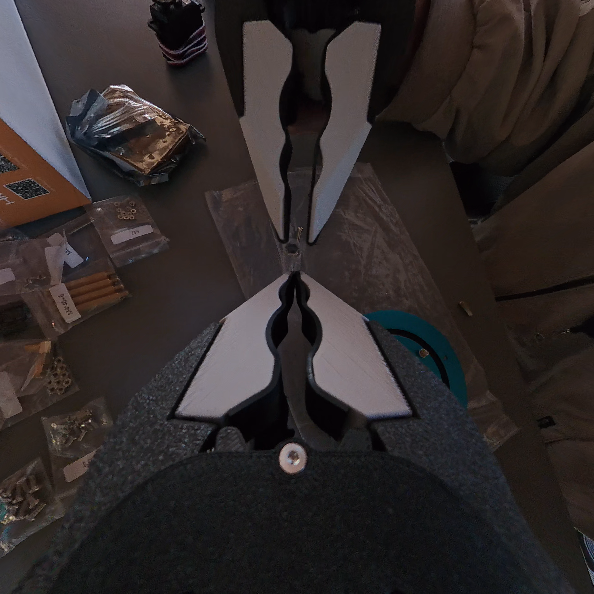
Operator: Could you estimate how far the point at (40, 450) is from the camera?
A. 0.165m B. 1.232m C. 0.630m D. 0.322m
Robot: A. 0.165m
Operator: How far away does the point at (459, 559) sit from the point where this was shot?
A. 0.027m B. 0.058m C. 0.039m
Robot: C. 0.039m
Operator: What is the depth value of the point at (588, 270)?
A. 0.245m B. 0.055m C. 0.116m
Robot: A. 0.245m
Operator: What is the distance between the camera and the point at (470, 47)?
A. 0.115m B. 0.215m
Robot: B. 0.215m
